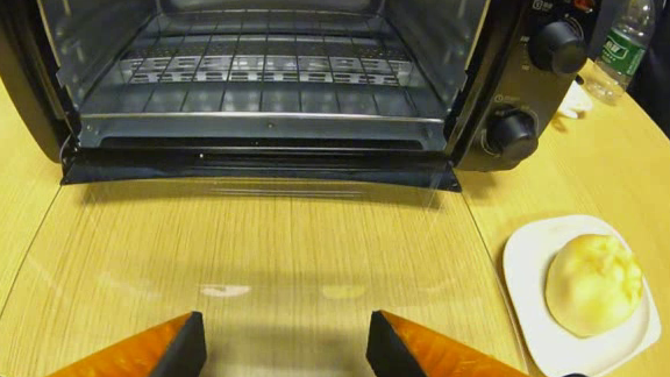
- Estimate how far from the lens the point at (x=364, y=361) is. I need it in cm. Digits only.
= 16.8
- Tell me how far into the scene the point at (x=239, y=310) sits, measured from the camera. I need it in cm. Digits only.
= 17.8
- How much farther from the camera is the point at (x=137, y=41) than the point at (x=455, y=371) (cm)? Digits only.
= 15.5
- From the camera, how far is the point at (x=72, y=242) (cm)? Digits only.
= 18.5
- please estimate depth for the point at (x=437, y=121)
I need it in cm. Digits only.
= 22.2
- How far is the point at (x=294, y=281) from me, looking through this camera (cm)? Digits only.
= 19.4
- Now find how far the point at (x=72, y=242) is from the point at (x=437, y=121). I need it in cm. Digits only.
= 24.4
